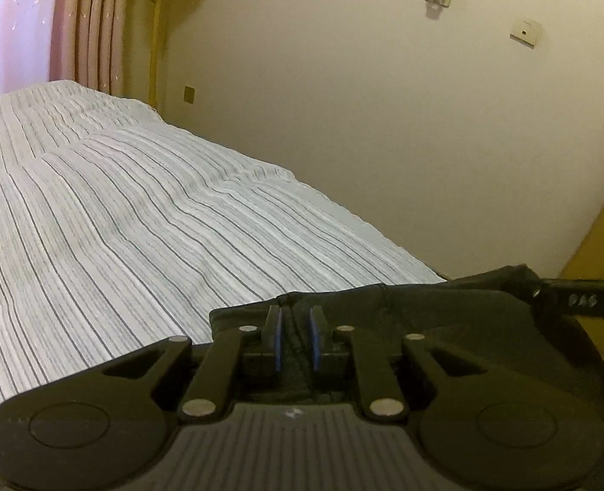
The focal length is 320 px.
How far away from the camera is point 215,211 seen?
0.298 meters

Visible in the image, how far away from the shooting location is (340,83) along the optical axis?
0.932 m

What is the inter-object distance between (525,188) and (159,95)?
1.608 m

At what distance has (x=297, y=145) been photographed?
1126 millimetres

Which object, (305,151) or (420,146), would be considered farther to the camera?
(305,151)

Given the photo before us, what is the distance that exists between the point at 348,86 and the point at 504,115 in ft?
1.622

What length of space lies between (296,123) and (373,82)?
0.319 m

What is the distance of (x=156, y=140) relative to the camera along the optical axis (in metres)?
0.386

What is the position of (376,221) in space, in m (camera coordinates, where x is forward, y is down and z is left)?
(1.122, -0.085, -0.264)

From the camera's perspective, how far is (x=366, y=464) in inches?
1.78

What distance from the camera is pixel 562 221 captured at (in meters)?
0.746

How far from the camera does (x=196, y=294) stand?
0.224 metres

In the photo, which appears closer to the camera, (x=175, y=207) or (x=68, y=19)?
(x=175, y=207)

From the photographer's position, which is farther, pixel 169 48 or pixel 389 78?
pixel 169 48

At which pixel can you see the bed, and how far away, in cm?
(128,222), 26.3 cm

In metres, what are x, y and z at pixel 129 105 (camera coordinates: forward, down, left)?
(0.495, -0.261, 0.322)

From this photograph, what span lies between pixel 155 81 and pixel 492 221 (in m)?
1.533

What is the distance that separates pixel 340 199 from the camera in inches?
45.34
